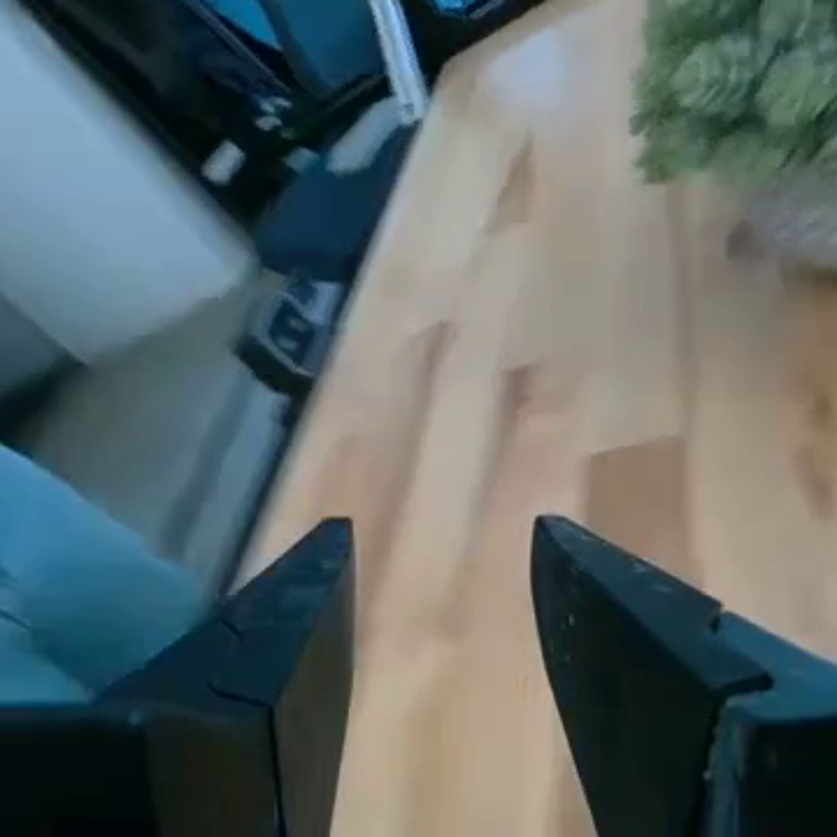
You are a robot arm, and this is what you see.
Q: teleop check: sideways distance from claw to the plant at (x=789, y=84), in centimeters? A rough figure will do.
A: 10 centimeters right
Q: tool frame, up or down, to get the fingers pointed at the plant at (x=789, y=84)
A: Up
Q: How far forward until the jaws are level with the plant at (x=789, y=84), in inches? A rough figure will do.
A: Approximately 5 inches
